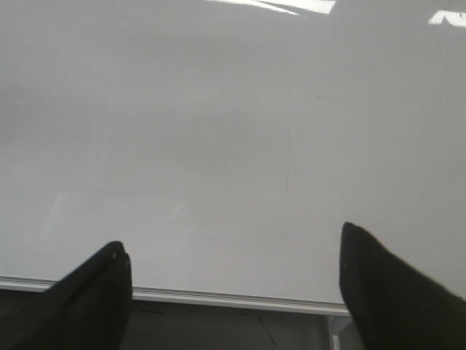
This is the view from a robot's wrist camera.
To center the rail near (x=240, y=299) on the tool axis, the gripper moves 7 mm to the right and 235 mm down.
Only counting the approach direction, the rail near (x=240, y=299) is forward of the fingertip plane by 257 mm.
